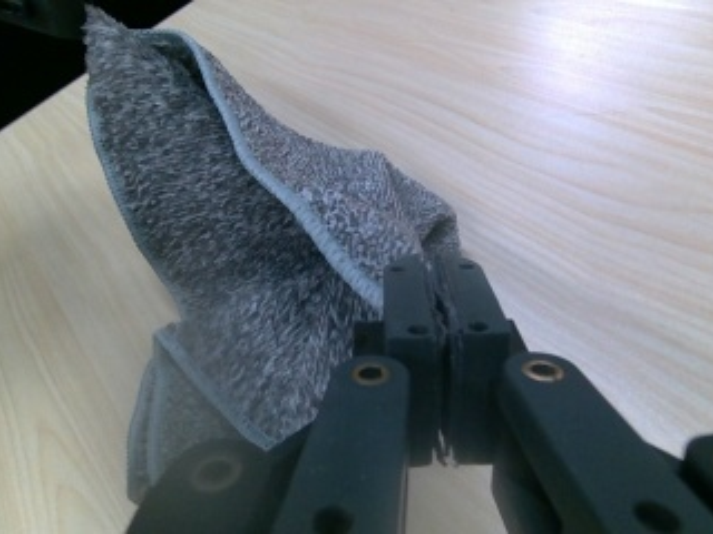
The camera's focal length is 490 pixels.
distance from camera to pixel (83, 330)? 30.1 cm
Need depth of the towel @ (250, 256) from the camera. 22.7 cm
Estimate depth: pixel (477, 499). 17.7 cm
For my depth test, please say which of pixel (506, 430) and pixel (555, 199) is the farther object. pixel (555, 199)
